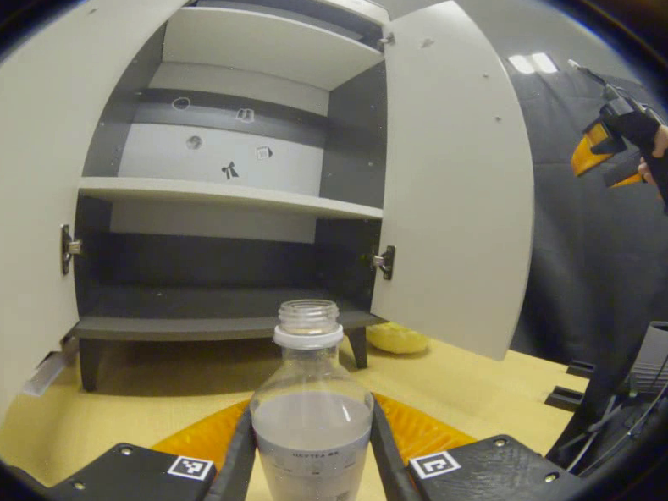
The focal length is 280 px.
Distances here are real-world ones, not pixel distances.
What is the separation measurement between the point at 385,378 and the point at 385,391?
0.042m

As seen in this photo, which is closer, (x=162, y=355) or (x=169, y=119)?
(x=162, y=355)

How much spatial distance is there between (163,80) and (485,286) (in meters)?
0.802

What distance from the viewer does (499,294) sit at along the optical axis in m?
0.285

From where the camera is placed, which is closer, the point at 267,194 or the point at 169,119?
the point at 267,194

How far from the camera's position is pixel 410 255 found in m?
0.416

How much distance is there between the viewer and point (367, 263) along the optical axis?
1.644ft

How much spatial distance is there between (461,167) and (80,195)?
51.3 cm

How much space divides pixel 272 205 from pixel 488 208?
1.076ft

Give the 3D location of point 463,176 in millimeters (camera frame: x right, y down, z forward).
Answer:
(184, -119, 339)

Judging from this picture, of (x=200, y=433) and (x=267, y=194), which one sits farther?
(x=267, y=194)

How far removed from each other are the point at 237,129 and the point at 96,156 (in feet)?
1.209

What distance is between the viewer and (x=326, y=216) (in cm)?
56.3

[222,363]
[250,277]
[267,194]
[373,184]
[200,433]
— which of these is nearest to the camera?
[200,433]

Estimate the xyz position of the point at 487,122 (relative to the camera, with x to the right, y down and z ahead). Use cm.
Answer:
(22.0, -20.4, 29.5)

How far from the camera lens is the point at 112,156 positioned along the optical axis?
1.142 ft

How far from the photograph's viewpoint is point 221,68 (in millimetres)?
508

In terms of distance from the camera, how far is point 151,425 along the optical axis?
21.5 cm

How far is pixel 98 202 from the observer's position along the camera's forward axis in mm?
315

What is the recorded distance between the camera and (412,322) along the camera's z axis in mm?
394

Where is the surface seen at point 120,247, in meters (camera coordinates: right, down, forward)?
(-0.449, -0.015, 0.445)

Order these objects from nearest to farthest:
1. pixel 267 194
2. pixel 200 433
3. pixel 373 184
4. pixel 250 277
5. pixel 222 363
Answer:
pixel 200 433 → pixel 267 194 → pixel 222 363 → pixel 373 184 → pixel 250 277

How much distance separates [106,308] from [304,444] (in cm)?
39.8
